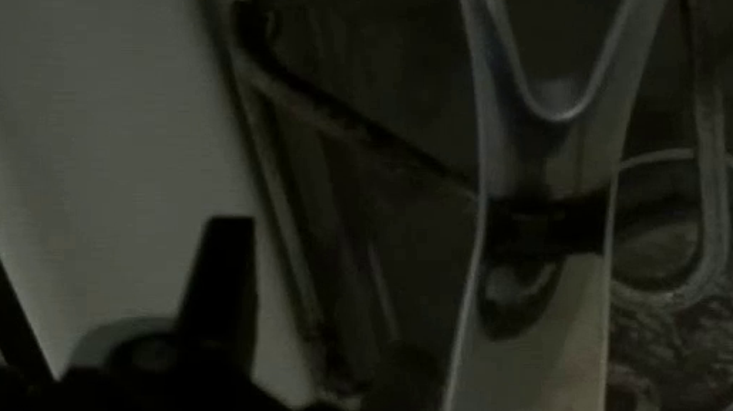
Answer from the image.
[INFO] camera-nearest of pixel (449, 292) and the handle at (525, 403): the handle at (525, 403)
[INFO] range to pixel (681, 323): 29 cm
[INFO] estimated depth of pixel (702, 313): 29 cm
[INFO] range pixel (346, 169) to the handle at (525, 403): 12 cm
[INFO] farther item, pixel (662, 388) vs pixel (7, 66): pixel (662, 388)
